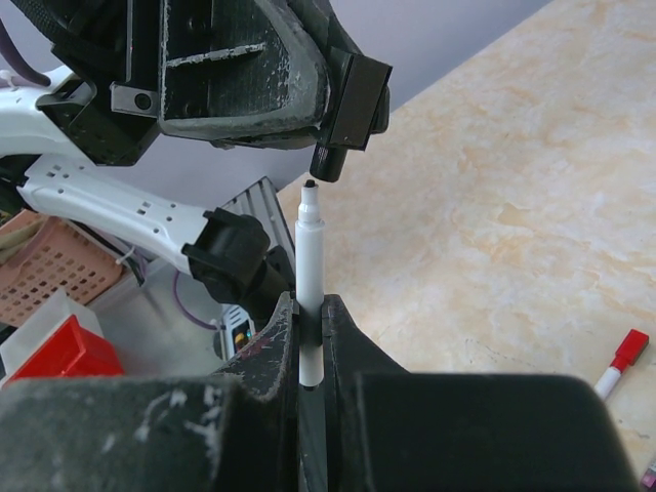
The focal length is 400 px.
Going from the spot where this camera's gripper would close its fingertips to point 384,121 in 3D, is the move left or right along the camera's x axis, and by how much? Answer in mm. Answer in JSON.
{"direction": "right", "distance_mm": 19}

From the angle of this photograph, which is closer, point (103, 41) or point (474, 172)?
point (103, 41)

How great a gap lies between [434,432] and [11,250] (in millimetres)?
832

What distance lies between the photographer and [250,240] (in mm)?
433

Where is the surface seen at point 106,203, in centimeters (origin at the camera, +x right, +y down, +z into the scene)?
(-23.3, -4.8, 41.8)

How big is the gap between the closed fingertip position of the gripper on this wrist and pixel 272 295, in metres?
0.34

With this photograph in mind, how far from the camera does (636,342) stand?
0.29 meters

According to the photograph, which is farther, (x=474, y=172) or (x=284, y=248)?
(x=284, y=248)

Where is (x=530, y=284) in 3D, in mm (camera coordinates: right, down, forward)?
(190, 33, 375)

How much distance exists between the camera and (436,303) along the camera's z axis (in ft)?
1.35

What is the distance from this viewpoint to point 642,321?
31.1 centimetres

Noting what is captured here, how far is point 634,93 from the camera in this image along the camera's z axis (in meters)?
0.44

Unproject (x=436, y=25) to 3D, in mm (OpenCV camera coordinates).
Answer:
(182, -377, 669)

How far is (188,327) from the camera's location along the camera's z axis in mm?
594

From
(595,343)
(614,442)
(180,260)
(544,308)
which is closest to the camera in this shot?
(614,442)

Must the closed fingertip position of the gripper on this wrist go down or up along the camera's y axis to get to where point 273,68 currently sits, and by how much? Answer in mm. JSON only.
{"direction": "up", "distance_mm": 71}

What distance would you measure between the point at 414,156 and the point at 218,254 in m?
0.32

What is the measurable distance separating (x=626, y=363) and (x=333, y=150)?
0.31 m

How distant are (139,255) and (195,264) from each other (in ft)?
1.34

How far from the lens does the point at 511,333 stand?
0.36m

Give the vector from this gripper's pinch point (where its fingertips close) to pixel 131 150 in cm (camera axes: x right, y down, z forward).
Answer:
(-12.8, -8.7, 12.0)

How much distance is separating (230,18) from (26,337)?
75.5cm

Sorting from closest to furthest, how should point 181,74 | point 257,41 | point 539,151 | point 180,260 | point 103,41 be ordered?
point 257,41 < point 181,74 < point 103,41 < point 180,260 < point 539,151

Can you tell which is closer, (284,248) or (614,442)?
(614,442)

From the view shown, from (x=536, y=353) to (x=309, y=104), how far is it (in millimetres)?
322

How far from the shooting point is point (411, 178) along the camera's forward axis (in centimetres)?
54.9

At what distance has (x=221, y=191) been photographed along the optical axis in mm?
751
